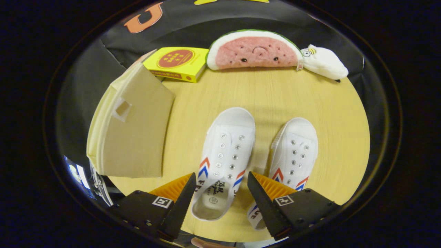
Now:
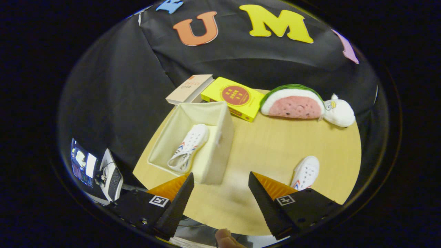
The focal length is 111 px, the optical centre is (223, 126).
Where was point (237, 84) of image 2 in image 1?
[181, 48]
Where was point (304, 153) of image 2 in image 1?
[284, 114]
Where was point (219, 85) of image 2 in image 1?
[159, 54]
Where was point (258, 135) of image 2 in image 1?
[204, 97]
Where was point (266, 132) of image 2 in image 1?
[216, 91]
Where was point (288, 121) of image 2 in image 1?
[250, 73]
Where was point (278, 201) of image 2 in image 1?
on the gripper
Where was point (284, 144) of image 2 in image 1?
[246, 104]
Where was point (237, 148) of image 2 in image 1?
[176, 120]
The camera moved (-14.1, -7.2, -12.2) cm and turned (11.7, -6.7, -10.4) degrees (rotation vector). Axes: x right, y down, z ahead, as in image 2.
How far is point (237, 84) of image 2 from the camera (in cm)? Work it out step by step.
In image 1: (181, 48)
Lens distortion: too large to triangulate
Depth by eye ~ 51.5 cm
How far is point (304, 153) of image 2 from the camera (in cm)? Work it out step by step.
In image 1: (284, 114)
Lens distortion: too large to triangulate
Depth by eye ~ 31.7 cm
